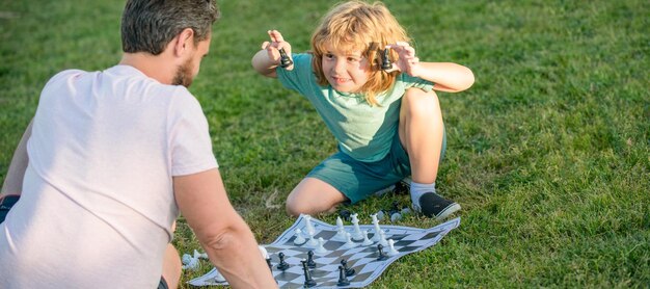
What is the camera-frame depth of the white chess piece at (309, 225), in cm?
469.9
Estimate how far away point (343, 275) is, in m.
4.004
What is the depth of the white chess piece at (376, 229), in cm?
450.0
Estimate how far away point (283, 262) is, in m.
4.297
